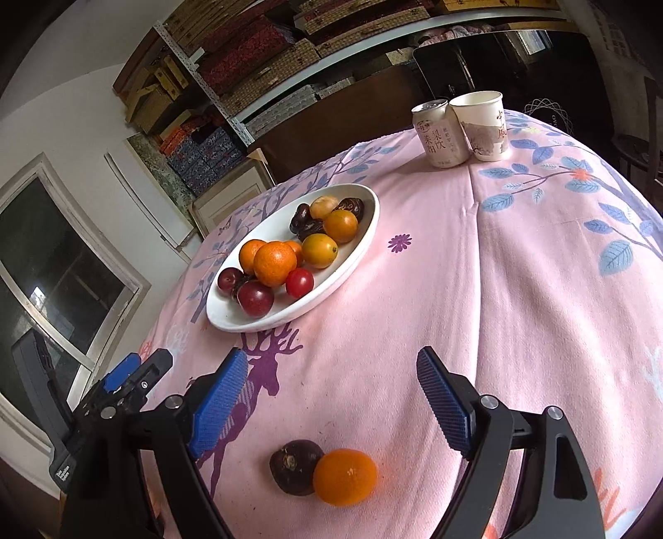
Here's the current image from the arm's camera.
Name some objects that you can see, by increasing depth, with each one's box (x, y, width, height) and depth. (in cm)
orange fruit: [313, 449, 64, 58]; 10.4 cm
dark purple fruit: [269, 439, 55, 57]; 13.1 cm
white paper cup: [450, 91, 59, 71]; 21.0 cm
orange fruit: [253, 241, 45, 46]; 24.1 cm
red cherry tomato: [285, 268, 30, 31]; 24.4 cm
dark purple fruit: [237, 280, 37, 38]; 25.1 cm
orange fruit: [302, 233, 36, 36]; 25.5 cm
beverage can: [411, 100, 60, 68]; 26.3 cm
orange fruit: [323, 209, 35, 35]; 26.8 cm
orange fruit: [239, 239, 27, 36]; 28.7 cm
dark purple fruit: [335, 197, 30, 24]; 29.9 cm
white oval plate: [206, 184, 173, 149]; 30.1 cm
dark purple fruit: [217, 267, 27, 30]; 31.6 cm
dark purple fruit: [297, 219, 27, 23]; 31.7 cm
yellow fruit: [310, 195, 29, 24]; 32.3 cm
dark purple fruit: [289, 203, 22, 31]; 34.1 cm

